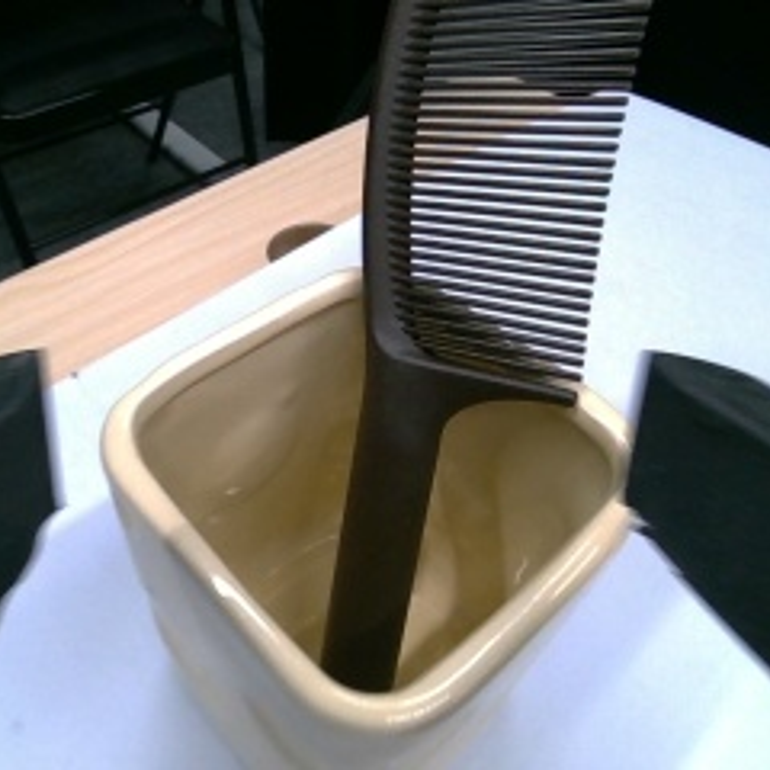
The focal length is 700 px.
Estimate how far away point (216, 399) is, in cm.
15.4
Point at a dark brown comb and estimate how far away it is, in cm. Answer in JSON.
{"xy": [447, 303], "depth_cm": 13.7}
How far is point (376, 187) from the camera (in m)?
0.138
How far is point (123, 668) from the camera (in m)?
0.208
